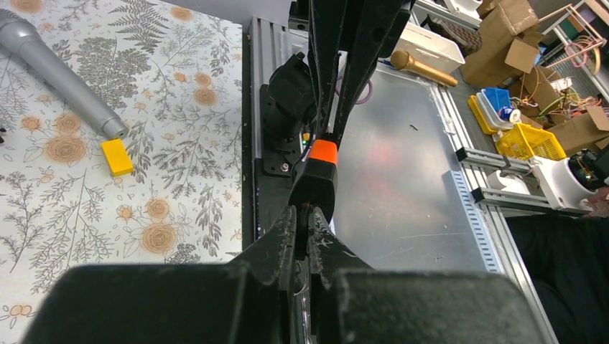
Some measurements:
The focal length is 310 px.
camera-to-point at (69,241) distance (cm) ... 35.6
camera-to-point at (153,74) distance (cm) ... 51.8
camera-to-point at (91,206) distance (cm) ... 38.3
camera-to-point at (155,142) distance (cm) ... 45.9
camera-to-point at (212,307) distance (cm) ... 3.1
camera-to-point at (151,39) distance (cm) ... 55.2
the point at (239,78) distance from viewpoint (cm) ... 59.4
